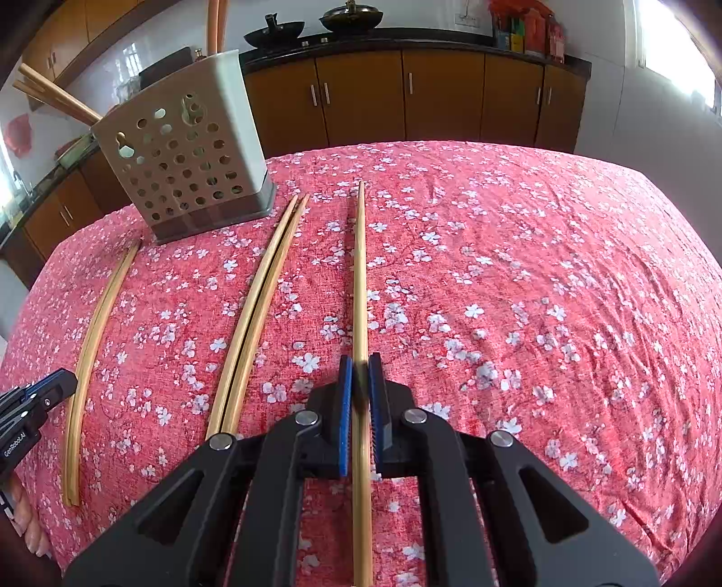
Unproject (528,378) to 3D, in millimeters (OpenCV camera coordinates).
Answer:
(85, 43, 117)

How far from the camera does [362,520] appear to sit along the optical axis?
0.08 metres

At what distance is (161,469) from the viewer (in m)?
0.10

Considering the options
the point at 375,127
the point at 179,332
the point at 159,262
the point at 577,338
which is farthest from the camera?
the point at 375,127

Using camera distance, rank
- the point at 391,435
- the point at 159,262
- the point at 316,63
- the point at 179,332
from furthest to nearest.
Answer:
the point at 316,63, the point at 159,262, the point at 179,332, the point at 391,435

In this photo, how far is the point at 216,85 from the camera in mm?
127

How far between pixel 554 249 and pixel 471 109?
134.8cm

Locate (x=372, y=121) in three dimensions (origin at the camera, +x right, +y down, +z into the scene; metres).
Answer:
(0.059, -0.814, 1.144)

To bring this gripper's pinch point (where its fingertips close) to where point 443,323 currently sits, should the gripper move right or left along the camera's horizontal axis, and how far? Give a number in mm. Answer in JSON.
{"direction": "right", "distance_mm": 43}

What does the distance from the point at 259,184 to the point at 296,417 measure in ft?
0.64

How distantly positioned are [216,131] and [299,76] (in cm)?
113.9

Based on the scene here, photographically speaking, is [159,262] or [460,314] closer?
[460,314]

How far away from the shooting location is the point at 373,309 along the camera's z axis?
0.15 m

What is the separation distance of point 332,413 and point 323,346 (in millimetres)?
65

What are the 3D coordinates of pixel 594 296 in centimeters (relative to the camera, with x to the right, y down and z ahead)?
(16.0, 0.2, 14.0)

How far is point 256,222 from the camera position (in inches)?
8.70

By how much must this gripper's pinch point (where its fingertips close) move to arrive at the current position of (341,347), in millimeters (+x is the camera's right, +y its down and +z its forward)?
(-11, -9, 11)

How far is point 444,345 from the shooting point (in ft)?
0.44

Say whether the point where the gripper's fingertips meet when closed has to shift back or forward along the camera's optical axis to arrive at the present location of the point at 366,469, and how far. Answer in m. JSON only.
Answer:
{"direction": "back", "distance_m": 0.030}

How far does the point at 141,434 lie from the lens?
0.11 metres

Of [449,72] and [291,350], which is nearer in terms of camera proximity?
[291,350]

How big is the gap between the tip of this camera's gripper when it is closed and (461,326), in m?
0.06

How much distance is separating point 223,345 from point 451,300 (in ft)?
0.44

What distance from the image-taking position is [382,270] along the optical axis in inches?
6.77

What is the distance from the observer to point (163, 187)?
7.14 inches

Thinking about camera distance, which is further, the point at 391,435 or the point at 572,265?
the point at 572,265

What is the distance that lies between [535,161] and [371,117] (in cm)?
109.7
